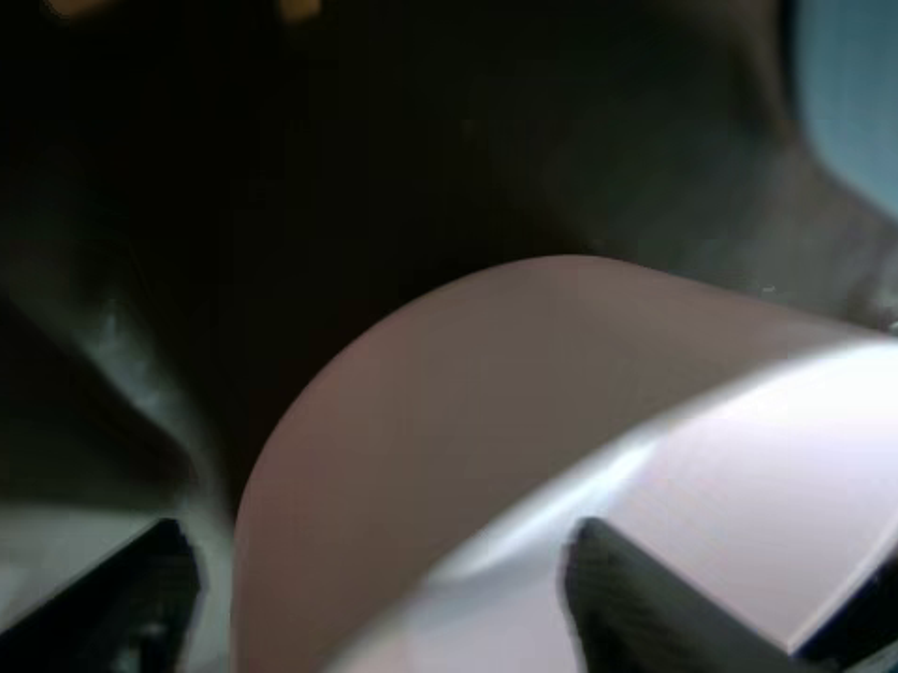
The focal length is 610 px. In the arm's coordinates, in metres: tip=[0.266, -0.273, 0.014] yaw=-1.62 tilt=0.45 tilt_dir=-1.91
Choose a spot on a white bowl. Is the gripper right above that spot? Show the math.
White bowl: at (558, 449)
Spot straight below the gripper: (319, 461)
Gap right in the image ~ 0.009 m
Gap up in the image ~ 0.038 m
Image right, in the arm's axes = (cos(yaw), sin(yaw)) = (cos(-1.62), sin(-1.62)) = (-0.049, -0.999)
Image up, in the arm's axes = (-sin(yaw), cos(yaw)) = (0.999, -0.049)
Move = gap right * image right + gap up * image up = 0.009 * (-0.049, -0.999) + 0.038 * (0.999, -0.049) = (0.038, -0.011) m
New position = tip + move = (0.266, -0.273) + (0.038, -0.011) = (0.304, -0.284) m
Length of the move = sqrt(0.038**2 + (-0.011)**2) = 0.040 m
Lined up (within 0.02 m)? 0.040 >= 0.02, so no
